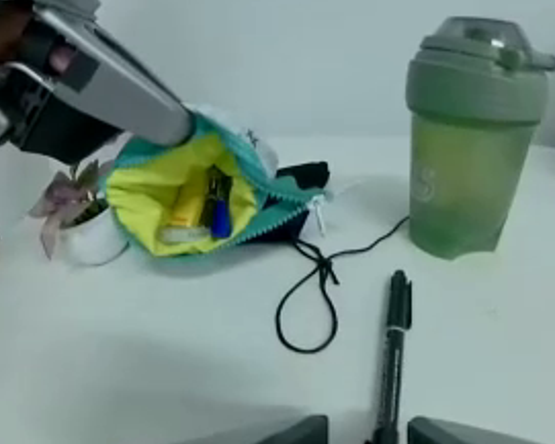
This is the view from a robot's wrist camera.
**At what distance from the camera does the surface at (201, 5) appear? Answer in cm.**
roughly 53 cm

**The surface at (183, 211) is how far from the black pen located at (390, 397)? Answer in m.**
roughly 0.19 m

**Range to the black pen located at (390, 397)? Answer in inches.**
roughly 4 in

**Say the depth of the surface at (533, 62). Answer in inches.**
roughly 5 in

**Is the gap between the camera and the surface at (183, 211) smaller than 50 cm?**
yes

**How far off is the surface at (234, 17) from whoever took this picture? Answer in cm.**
roughly 53 cm

